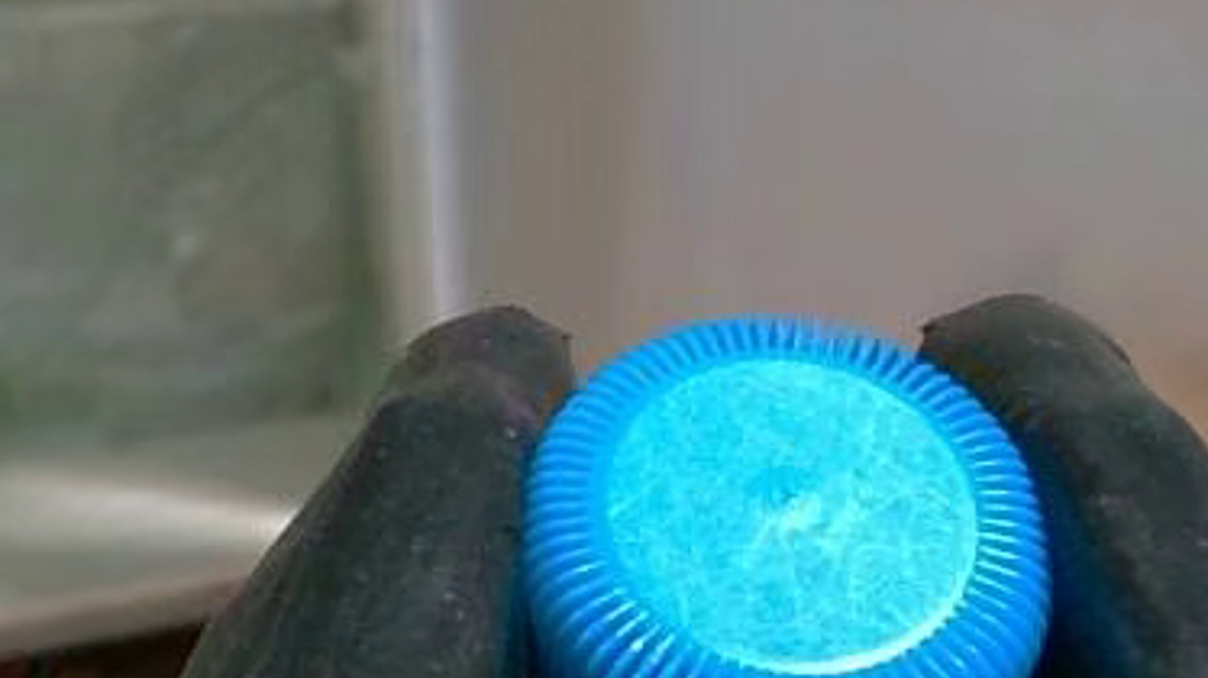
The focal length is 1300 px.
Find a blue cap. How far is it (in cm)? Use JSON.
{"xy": [786, 569], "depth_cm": 7.0}
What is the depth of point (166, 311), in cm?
57.3
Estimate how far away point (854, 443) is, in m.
0.076
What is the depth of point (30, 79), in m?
0.489
